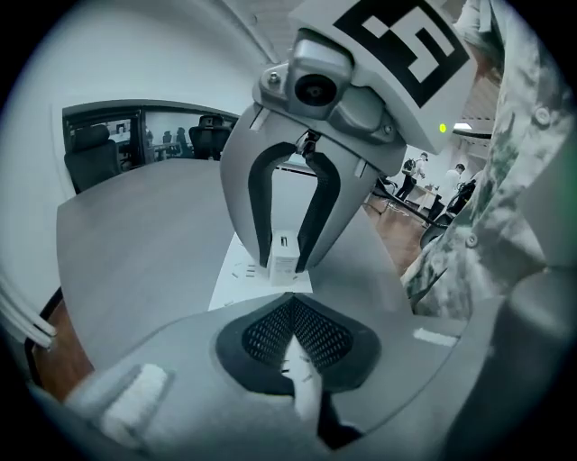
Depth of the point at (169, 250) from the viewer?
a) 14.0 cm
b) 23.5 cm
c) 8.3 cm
a
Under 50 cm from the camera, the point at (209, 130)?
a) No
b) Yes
a
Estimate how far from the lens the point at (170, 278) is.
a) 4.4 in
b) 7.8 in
a
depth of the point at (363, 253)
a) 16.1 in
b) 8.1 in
b
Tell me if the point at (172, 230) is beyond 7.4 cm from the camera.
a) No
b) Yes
b
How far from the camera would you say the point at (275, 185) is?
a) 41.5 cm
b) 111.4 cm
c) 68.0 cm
a
